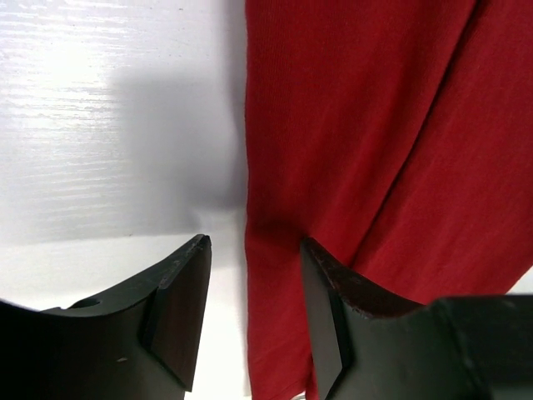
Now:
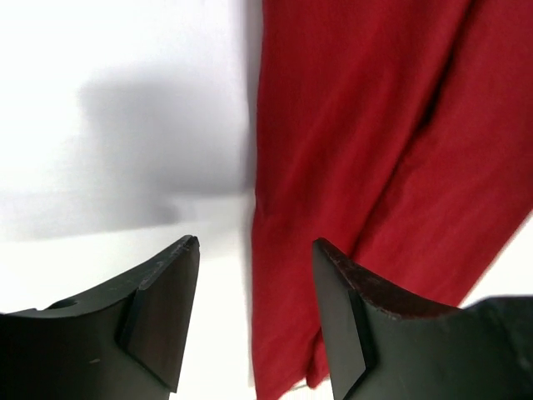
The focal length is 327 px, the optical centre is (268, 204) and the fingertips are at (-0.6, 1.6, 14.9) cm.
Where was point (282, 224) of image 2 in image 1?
[279, 233]
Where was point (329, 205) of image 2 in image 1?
[329, 218]
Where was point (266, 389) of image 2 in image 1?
[262, 399]
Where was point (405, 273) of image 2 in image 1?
[411, 293]
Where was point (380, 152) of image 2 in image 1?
[383, 161]
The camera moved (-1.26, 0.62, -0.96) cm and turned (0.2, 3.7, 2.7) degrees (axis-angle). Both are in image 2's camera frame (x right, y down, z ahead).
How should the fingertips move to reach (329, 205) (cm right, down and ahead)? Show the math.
In image 1: (329, 218)
Lens distortion: small
Without the rotation = (329, 218) rotated by (-0.2, -3.7, -2.7) degrees = (308, 217)
Disparity in x = 308 - 329 = -21 px
Pixels from centre = 308 - 268 = 40 px
Depth = (focal length * move right - pixels from centre * move ahead) / disparity = (327 * (-1.26) - 40 * (-0.96)) / (-21) = (-412.02 - (-38.4)) / (-21) = -373.62 / (-21) = 17.8 cm
Right of the camera = (x - centre x) * depth / focal length = (329 - 268) * 17.8 / 327 = 3.3 cm
Down from the camera = (y - centre y) * depth / focal length = (205 - 204) * 17.8 / 327 = 0.1 cm
From the fingertips = (right, down, depth) - fingertips = (3.3, 0.1, 17.8) - (-0.6, 1.6, 14.9) = (3.9, -1.5, 2.9) cm
If I closed now, would that point be between the fingertips? no
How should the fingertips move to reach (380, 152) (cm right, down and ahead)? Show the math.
In image 1: (383, 161)
Lens distortion: small
Without the rotation = (383, 161) rotated by (-0.2, -3.7, -2.7) degrees = (358, 158)
Disparity in x = 358 - 380 = -22 px
Pixels from centre = 358 - 268 = 90 px
Depth = (focal length * move right - pixels from centre * move ahead) / disparity = (327 * (-1.26) - 90 * (-0.96)) / (-22) = (-412.02 - (-86.4)) / (-22) = -325.62 / (-22) = 14.8 cm
Right of the camera = (x - centre x) * depth / focal length = (380 - 268) * 14.8 / 327 = 5.1 cm
Down from the camera = (y - centre y) * depth / focal length = (152 - 204) * 14.8 / 327 = -2.4 cm
From the fingertips = (right, down, depth) - fingertips = (5.1, -2.4, 14.8) - (-0.6, 1.6, 14.9) = (5.7, -4.0, -0.1) cm
If I closed now, would that point be between the fingertips? no
